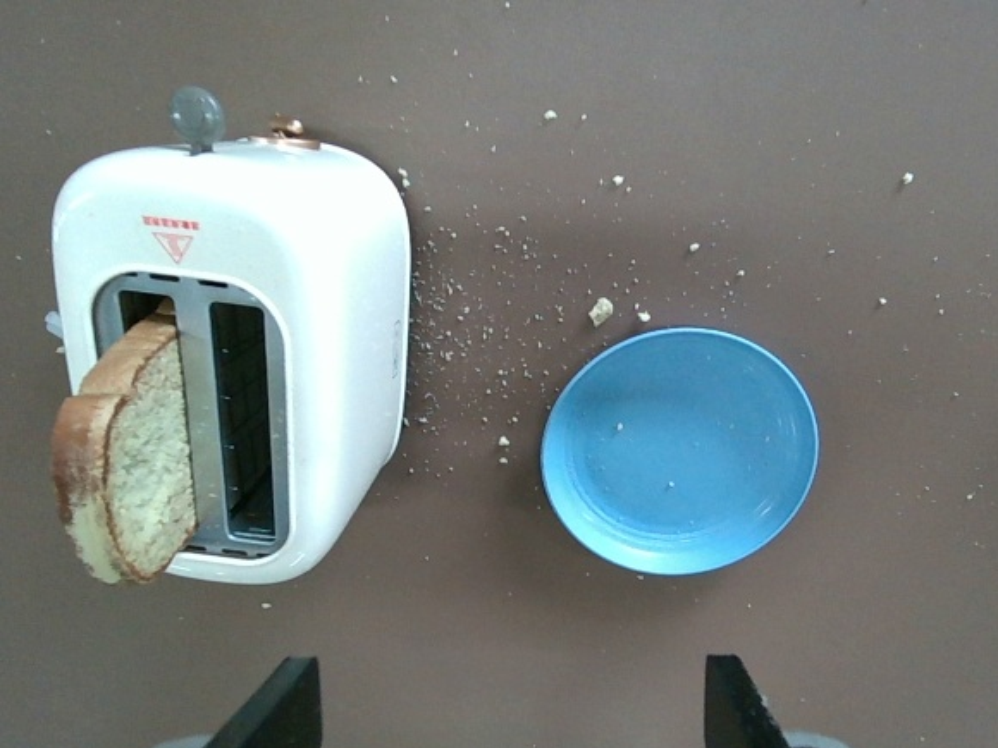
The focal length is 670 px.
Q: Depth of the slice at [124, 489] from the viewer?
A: 27.9 centimetres
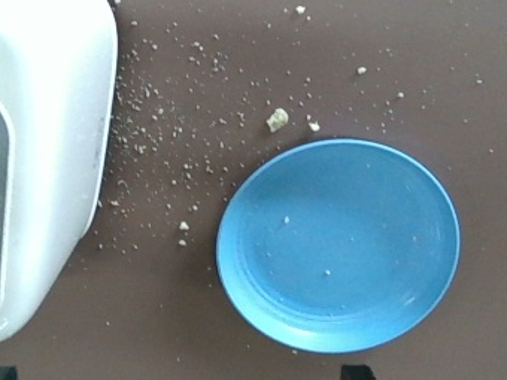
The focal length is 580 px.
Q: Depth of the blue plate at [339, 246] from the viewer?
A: 49.1 centimetres
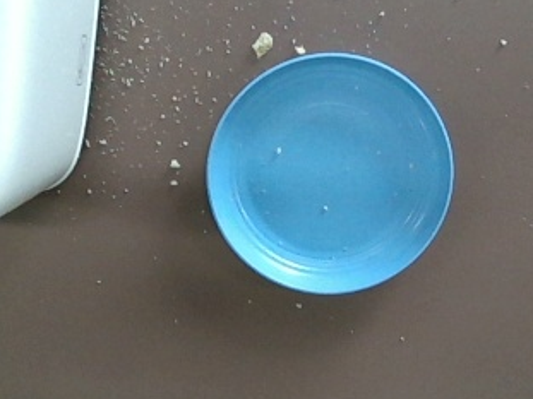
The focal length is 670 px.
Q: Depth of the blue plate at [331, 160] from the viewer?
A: 54.6 centimetres
